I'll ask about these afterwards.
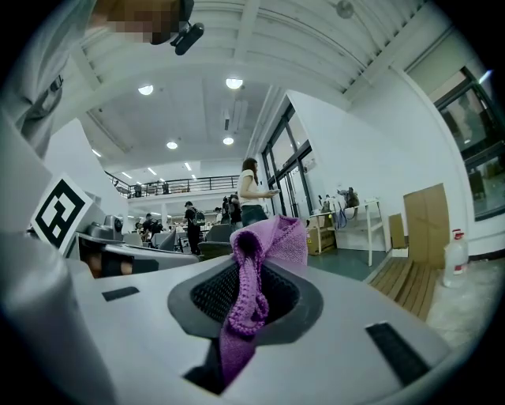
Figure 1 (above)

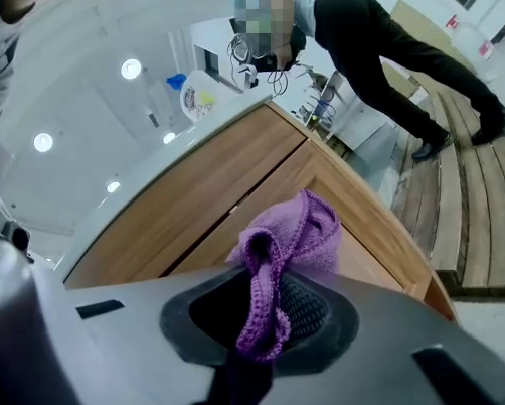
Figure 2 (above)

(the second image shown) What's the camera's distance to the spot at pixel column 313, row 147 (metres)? Approximately 0.16 m.
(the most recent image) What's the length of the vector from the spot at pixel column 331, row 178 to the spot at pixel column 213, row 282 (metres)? Approximately 0.15 m.
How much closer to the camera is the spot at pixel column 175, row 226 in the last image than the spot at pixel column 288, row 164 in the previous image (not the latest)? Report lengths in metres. 3.98 m.
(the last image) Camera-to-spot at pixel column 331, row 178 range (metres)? Approximately 0.15 m.
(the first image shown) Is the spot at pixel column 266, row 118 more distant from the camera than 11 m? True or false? False.
